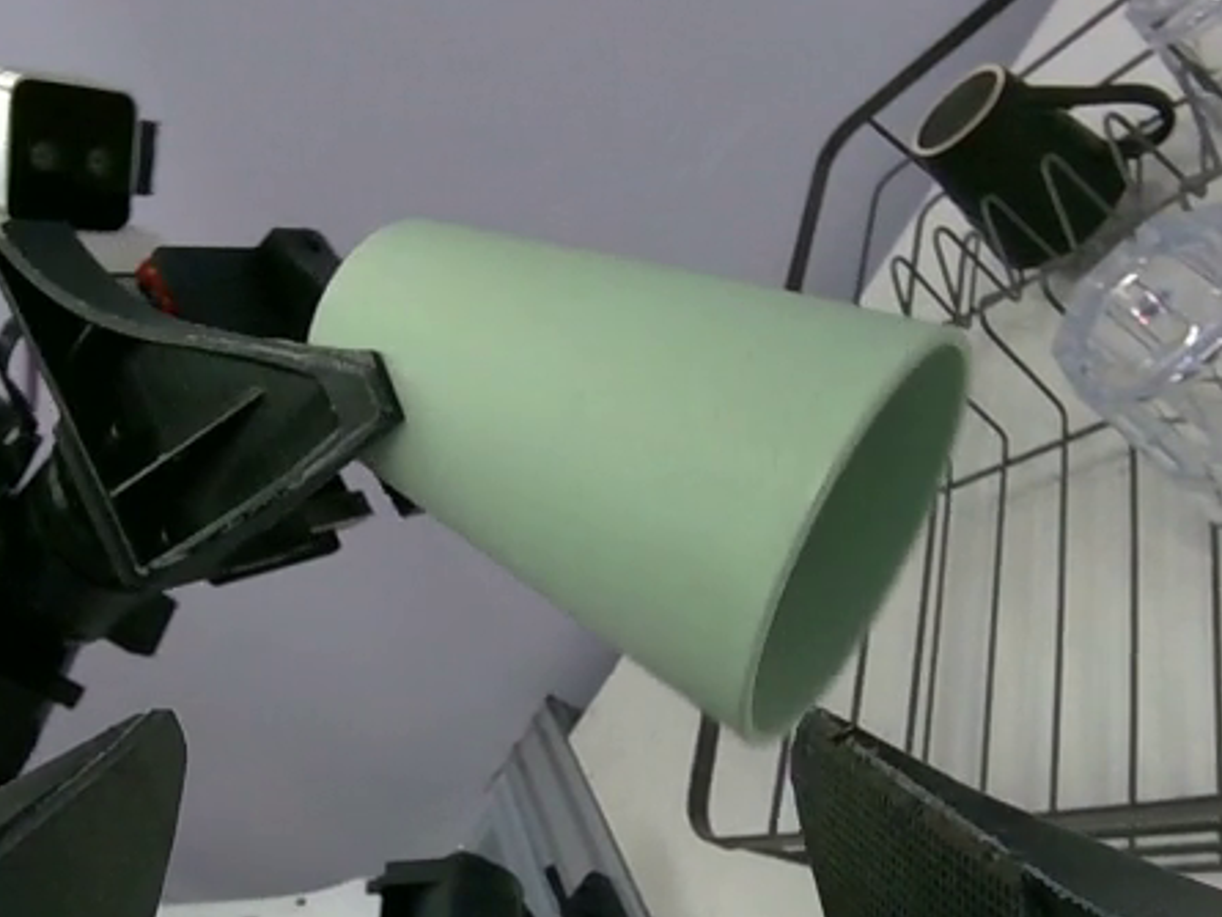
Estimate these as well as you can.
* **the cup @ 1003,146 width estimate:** 87mm
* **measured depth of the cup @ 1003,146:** 477mm
